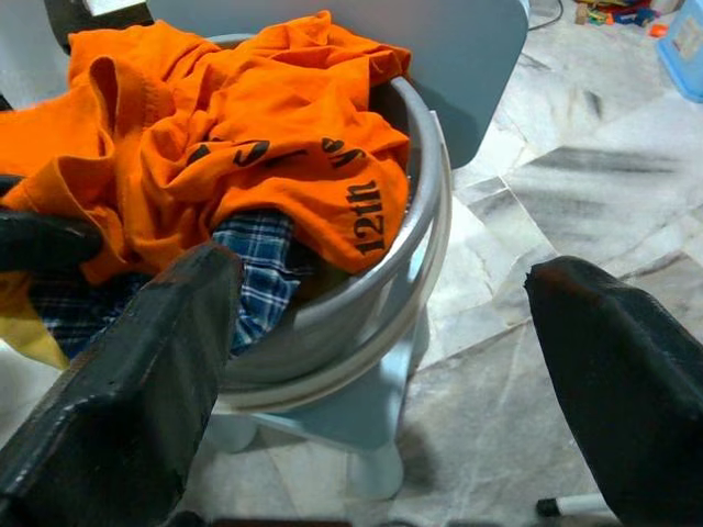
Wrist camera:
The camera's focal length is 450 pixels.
Question: Say which is more distant from the camera: the spot at <361, 268> or the spot at <506, 250>.
Answer: the spot at <506, 250>

Question: Say which is more distant from the camera: the spot at <358, 108> or the spot at <676, 111>.
Answer: the spot at <676, 111>

Question: Say which is more distant from the camera: the spot at <495, 325> or the spot at <177, 79>.
Answer: the spot at <495, 325>

